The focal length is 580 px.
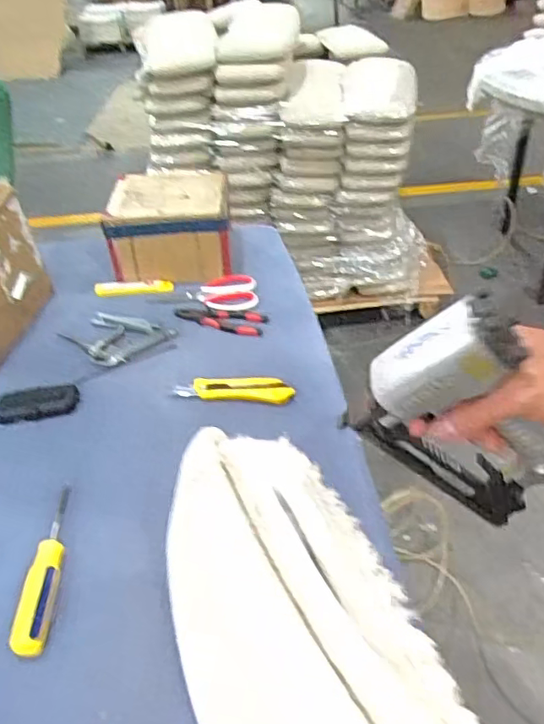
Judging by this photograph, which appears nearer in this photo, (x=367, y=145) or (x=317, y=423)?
(x=317, y=423)

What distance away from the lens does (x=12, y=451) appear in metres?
0.754

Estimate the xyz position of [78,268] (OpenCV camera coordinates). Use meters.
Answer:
(-0.372, -0.179, 1.105)

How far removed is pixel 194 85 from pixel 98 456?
1377 millimetres

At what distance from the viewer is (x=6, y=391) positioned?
0.844 meters

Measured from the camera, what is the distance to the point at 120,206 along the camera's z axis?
1.040 metres

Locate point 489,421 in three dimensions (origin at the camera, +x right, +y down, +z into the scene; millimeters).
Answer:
(139, 38, 367)

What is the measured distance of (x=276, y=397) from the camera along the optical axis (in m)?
0.806

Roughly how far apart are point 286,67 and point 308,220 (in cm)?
47.4

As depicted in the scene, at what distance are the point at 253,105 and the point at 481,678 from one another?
163.2 centimetres

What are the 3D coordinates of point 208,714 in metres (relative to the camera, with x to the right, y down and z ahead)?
(-0.052, 0.287, 0.468)

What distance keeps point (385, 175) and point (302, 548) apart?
1.665m

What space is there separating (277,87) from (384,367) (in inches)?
63.43

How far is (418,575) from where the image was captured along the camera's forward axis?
4.564 feet

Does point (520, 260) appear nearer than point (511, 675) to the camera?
No

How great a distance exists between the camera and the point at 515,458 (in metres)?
0.421

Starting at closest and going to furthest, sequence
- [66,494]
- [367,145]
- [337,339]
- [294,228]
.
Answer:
[66,494] → [367,145] → [294,228] → [337,339]

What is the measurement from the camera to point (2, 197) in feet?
2.970

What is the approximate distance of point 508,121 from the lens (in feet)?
6.672

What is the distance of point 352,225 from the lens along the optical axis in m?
1.988

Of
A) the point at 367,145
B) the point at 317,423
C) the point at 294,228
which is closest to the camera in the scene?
the point at 317,423

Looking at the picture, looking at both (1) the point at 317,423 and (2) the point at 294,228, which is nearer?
(1) the point at 317,423

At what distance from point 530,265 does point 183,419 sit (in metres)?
2.184
